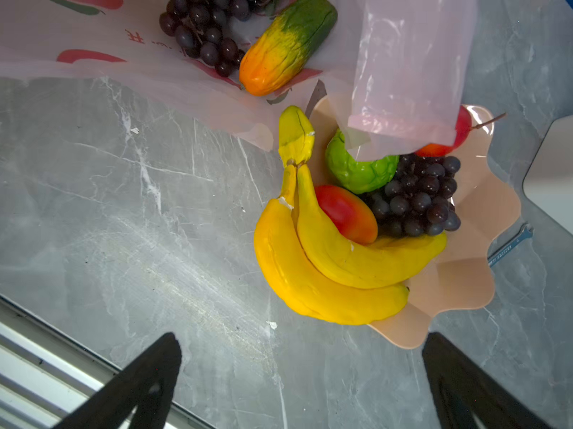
Suppose the green-to-orange oblong fruit at column 273, row 61 gets carried past the green lime to its far side. Would it go right or left across the image?
right
If the banana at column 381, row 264 were dragged vertically to the bottom of the photo, would the bottom-right quarter contain it?
yes
Counting sideways only, which of the banana or the green-to-orange oblong fruit at column 273, row 61 sits farther from the right side of the frame?
the green-to-orange oblong fruit
To tap the green lime on the edge nearest to the gripper, which edge should the gripper aim for, left or right as seen by the camera?
left
